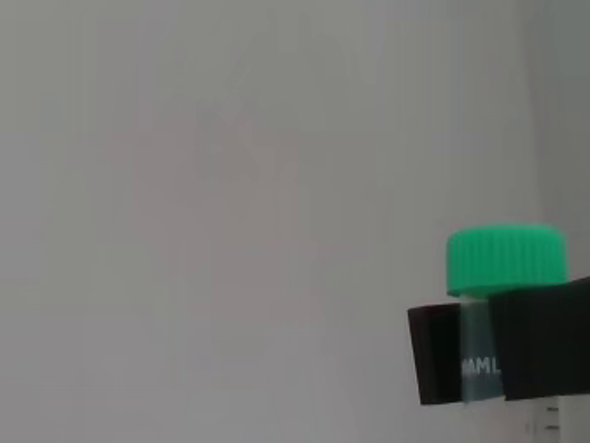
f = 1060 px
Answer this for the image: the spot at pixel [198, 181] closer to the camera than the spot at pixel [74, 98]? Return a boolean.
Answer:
False
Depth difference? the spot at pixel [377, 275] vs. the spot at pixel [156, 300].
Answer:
About 21.3 cm
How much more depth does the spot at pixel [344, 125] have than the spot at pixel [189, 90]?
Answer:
About 15.2 cm
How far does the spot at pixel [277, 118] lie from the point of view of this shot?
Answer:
About 72.0 cm
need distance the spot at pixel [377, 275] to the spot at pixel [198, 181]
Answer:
About 22.1 cm
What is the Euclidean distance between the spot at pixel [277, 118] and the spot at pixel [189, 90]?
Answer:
About 9.4 cm
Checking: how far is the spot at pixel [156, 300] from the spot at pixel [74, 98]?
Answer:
About 12.4 cm
